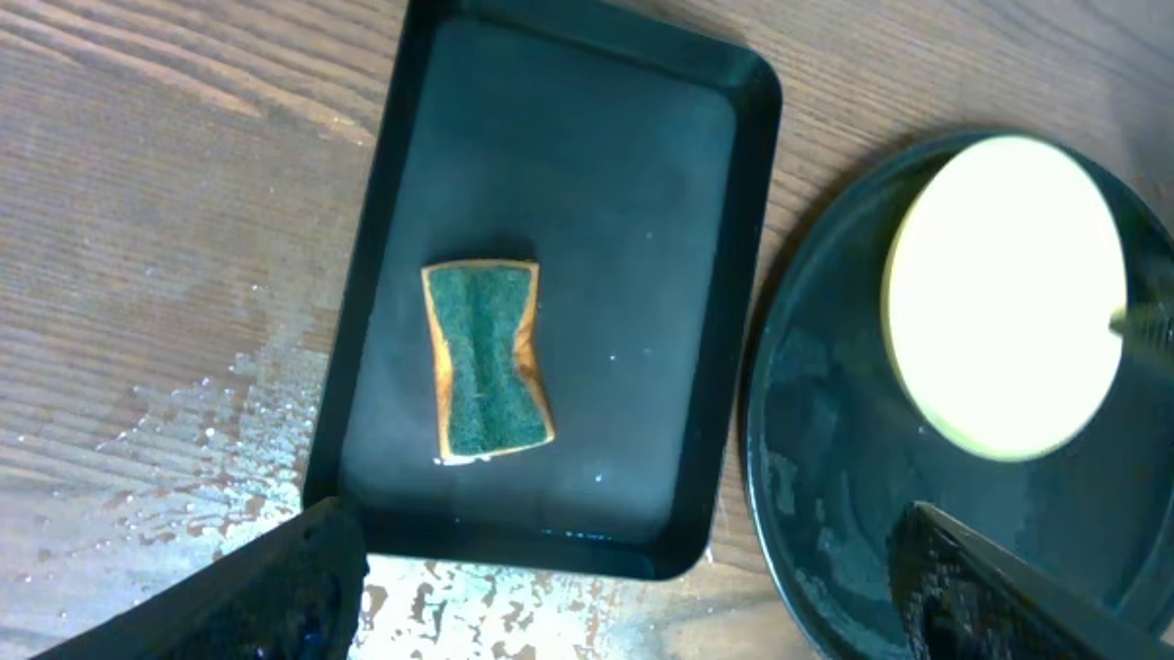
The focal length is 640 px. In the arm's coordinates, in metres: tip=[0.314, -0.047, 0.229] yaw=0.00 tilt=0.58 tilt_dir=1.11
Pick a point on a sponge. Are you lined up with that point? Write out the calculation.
Sponge: at (495, 423)
Going straight down, the gripper lands at: (499, 407)
Error right in the picture ≈ -0.001 m
Error up in the picture ≈ -0.007 m
Picture right, in the arm's axes = (cos(yaw), sin(yaw)) = (cos(0.00), sin(0.00)) = (1.000, 0.000)
Picture up, in the arm's axes = (-sin(yaw), cos(yaw)) = (0.000, 1.000)
Move = error right · picture right + error up · picture up = -0.001 · (1.000, 0.000) + (-0.007) · (0.000, 1.000) = (-0.001, -0.007) m
New position = tip + move = (0.314, -0.047) + (-0.001, -0.007) = (0.313, -0.054) m
Length of the move = √((-0.001)² + (-0.007)²) = 0.007 m
Lined up (within 0.02 m)? 0.007 < 0.02, so yes
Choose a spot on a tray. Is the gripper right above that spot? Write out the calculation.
Tray: at (581, 125)
Going straight down, the gripper lands at: (499, 407)
Error right in the picture ≈ 0.041 m
Error up in the picture ≈ 0.147 m
Picture right, in the arm's axes = (cos(yaw), sin(yaw)) = (cos(0.00), sin(0.00)) = (1.000, 0.000)
Picture up, in the arm's axes = (-sin(yaw), cos(yaw)) = (0.000, 1.000)
Move = error right · picture right + error up · picture up = 0.041 · (1.000, 0.000) + 0.147 · (0.000, 1.000) = (0.041, 0.147) m
New position = tip + move = (0.314, -0.047) + (0.041, 0.147) = (0.355, 0.100) m
Length of the move = √(0.041² + 0.147²) = 0.153 m
Lined up (within 0.02 m)? 0.153 ≥ 0.02, so no
